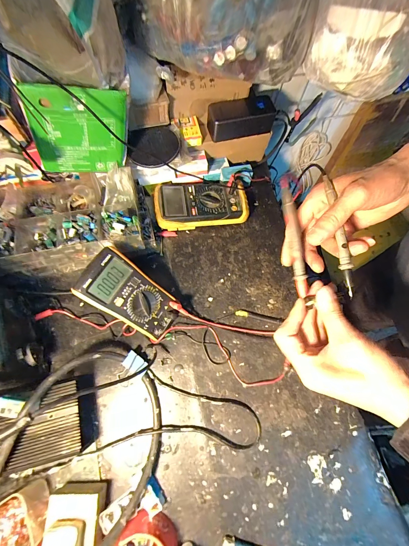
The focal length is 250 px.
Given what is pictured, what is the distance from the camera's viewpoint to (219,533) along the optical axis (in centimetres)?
35.7

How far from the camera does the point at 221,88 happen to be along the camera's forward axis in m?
0.46

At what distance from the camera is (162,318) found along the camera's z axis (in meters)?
0.43

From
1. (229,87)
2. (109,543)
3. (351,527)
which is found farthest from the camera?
(229,87)

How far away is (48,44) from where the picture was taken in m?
0.25

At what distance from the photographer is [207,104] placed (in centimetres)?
49.0

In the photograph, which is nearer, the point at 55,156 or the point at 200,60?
the point at 200,60

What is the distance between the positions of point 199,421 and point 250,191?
467 mm

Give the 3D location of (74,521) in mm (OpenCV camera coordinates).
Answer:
(-172, 328, 326)

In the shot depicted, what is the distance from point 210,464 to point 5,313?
396 millimetres

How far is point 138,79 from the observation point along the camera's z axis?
1.322ft

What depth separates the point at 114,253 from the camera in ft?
1.23

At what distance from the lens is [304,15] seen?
299 mm

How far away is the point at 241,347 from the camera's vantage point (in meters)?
0.45

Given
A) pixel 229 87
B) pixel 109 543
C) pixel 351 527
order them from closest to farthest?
pixel 109 543
pixel 351 527
pixel 229 87

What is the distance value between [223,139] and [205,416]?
523 mm

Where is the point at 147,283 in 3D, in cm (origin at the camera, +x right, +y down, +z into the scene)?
(-9.4, 1.7, 41.0)

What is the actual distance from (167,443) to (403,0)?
2.168 feet

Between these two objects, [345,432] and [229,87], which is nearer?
[345,432]

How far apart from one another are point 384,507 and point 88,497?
43.4cm

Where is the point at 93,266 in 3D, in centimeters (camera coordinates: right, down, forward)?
(-16.3, -1.0, 36.1)

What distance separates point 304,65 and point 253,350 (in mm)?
449

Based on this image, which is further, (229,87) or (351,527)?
(229,87)
